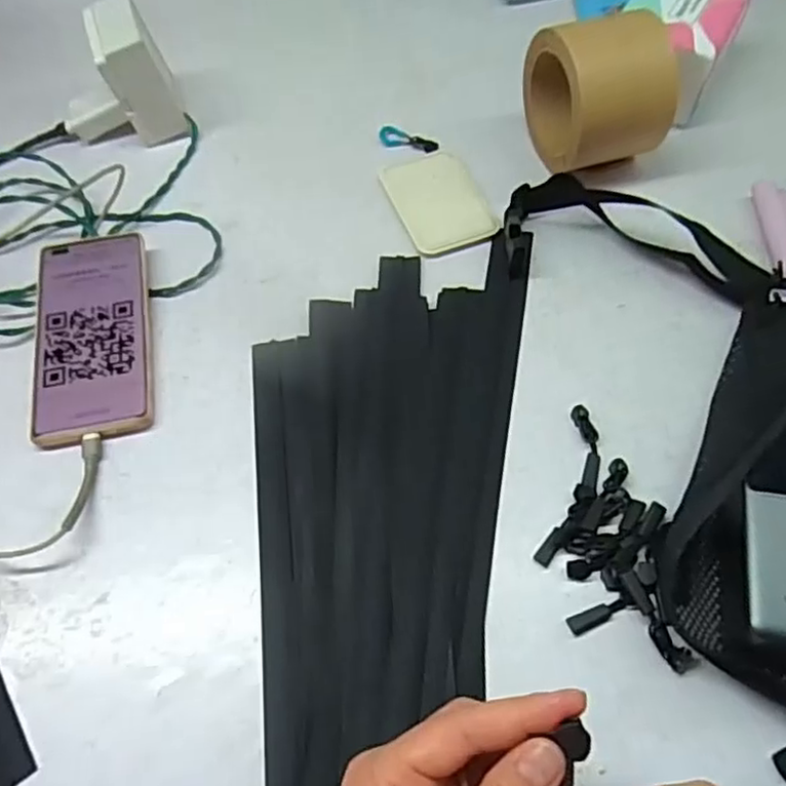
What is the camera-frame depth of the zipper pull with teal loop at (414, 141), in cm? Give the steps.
Edges: (378, 135), (438, 144)
True size across the view ≈ 5.4 cm
Size in the image = √((438 − 378)² + (144 − 135)²) = 61 px
Focal length ≈ 670 px
Distance = focal length × true size / size in the image = 670 × 5.4 / 61 = 59.3 cm
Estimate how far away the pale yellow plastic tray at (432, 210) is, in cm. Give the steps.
Edges: (416, 158), (465, 247)
True size across the view ≈ 8.2 cm
Size in the image = √((465 − 416)² + (247 − 158)²) = 102 px
Distance = focal length × true size / size in the image = 670 × 8.2 / 102 = 53.9 cm
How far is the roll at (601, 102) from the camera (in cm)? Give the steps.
Edges: (601, 17), (601, 165)
True size across the view ≈ 11.4 cm
Size in the image = 165 − 17 = 148 px
Distance = focal length × true size / size in the image = 670 × 11.4 / 148 = 51.6 cm
